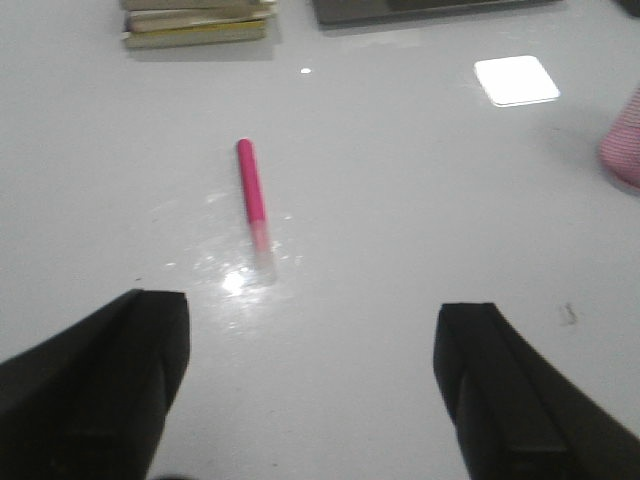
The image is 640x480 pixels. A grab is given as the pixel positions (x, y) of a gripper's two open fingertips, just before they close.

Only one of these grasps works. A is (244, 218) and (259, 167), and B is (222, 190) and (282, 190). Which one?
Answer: B

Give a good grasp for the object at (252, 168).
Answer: [[230, 195], [273, 188]]

